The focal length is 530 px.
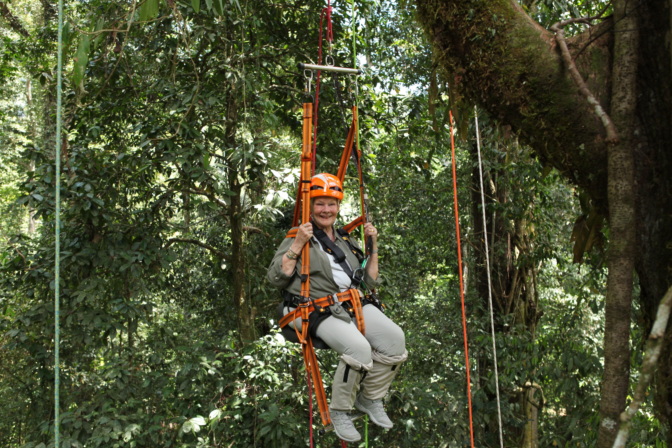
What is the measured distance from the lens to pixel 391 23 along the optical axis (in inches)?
259

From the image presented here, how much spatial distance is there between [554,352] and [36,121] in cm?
1332

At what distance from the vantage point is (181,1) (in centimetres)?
409

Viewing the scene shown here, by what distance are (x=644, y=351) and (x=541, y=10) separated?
12.1 ft

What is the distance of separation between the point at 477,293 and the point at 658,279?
450cm

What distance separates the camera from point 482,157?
512 cm

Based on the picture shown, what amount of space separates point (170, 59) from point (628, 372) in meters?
4.32

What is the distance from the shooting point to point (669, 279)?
1.22 meters

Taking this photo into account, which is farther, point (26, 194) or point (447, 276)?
point (447, 276)

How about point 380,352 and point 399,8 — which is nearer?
point 380,352

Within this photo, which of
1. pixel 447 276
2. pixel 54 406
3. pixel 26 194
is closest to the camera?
pixel 26 194

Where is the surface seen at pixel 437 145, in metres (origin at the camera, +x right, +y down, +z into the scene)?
(0.96, -0.74, 5.03)

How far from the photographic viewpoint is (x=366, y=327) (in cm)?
288

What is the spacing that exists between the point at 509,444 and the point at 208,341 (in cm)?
313

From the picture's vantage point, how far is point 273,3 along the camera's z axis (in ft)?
15.7

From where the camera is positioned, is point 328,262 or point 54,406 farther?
point 54,406

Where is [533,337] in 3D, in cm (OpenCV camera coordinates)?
(188, 108, 506)

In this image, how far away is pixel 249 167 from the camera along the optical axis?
386 centimetres

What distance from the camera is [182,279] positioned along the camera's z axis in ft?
19.9

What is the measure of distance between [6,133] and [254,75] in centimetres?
984

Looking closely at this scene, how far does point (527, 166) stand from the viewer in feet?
14.9

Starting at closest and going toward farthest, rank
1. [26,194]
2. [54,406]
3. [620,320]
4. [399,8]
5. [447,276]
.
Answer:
[620,320], [26,194], [54,406], [399,8], [447,276]

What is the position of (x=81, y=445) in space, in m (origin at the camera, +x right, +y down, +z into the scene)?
(-1.78, 1.55, 3.69)
